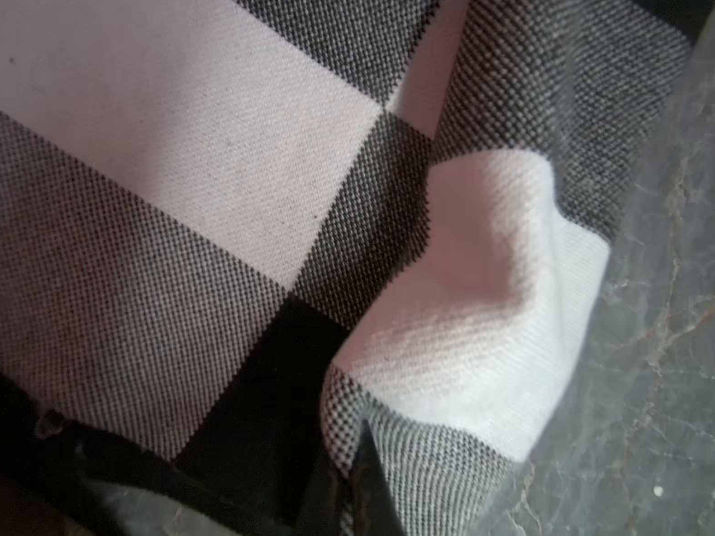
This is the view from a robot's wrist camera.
How far is the surface at (607,324) from me, looking through this camera, in centimetres? Reply in plain English.
Answer:
Estimated at 14.5cm.
Which of the surface at (685,106) and the surface at (45,427) is at the greater distance from the camera? Reply in plain English.
Answer:
The surface at (685,106) is more distant.
Tell me the distance between the camera and the surface at (680,383). (Unit: centimetres) Reply in plain English.
Answer:
Maybe 15.2cm.
How far does the camera sit from the surface at (83,322), in centimetres? Reply in plain English.
Answer:
10.6cm from the camera.
Work out how far the surface at (226,58) is from the camera's viewpoint. (Unit: centimetres) Reply in plain English.
Answer:
10.5cm, roughly.
